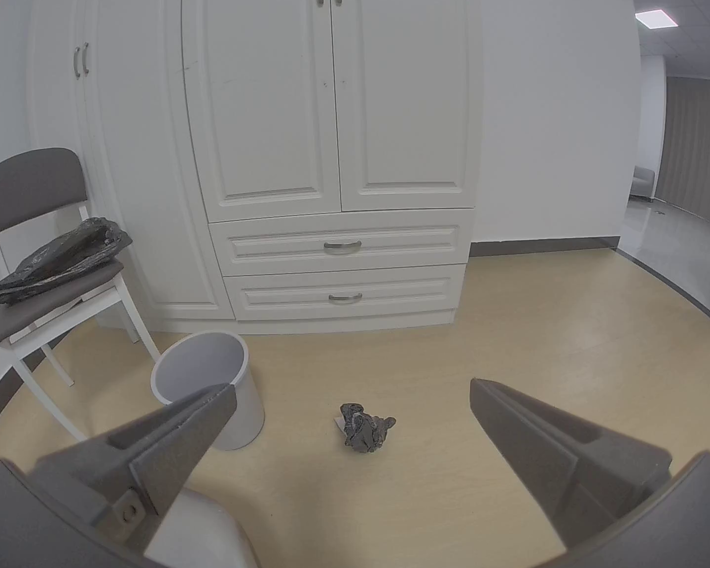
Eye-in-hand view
- depth of the spot at column 196, row 337 (m): 0.572
- farther target (the spot at column 564, row 224, the spot at column 447, row 488): spot at column 564, row 224
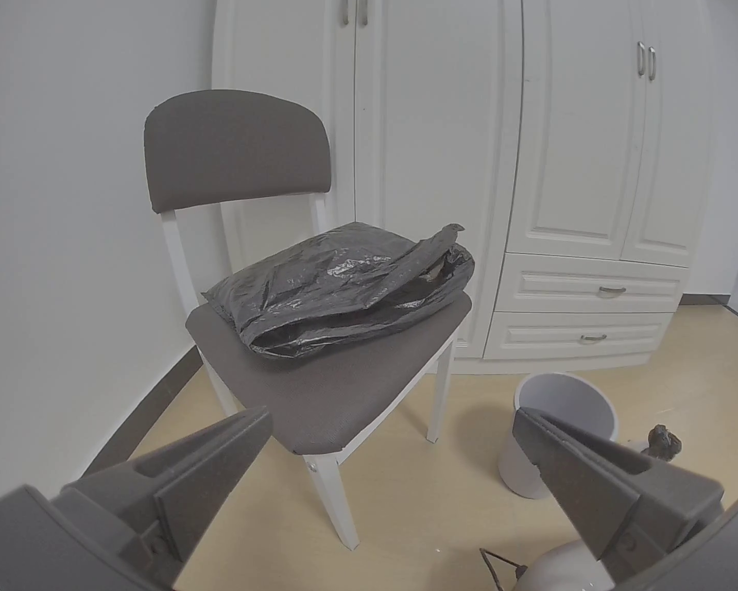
- depth of the spot at column 288, row 407 (m): 0.249
- farther target (the spot at column 168, row 354, the spot at column 195, row 77): spot at column 168, row 354
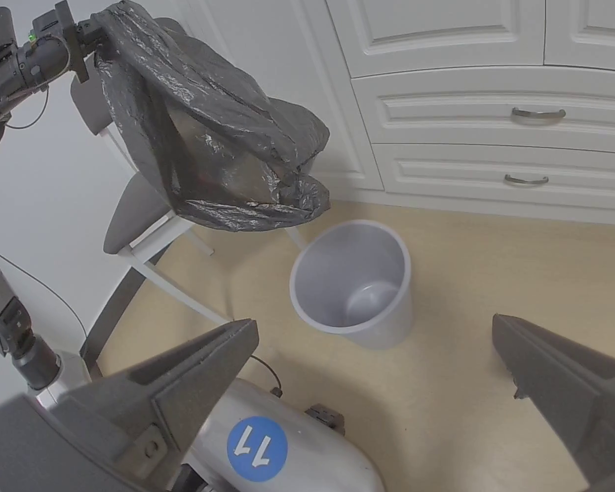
- depth of the spot at column 270, row 17 (m): 0.438
- farther target (the spot at column 508, row 199, the spot at column 571, row 190): spot at column 508, row 199
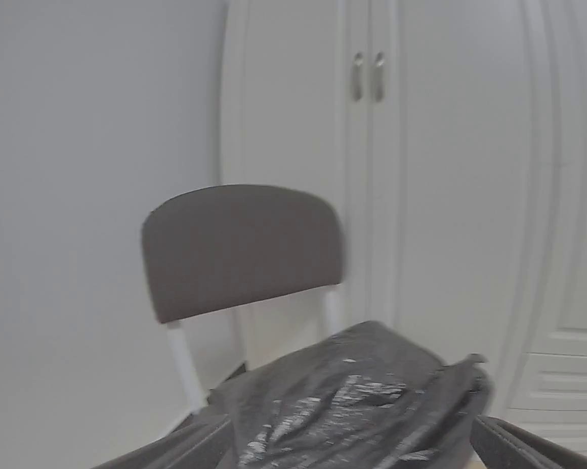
- depth of the spot at column 565, row 154 (m): 0.354
- farther target (the spot at column 343, row 367, the spot at column 424, row 137): spot at column 424, row 137
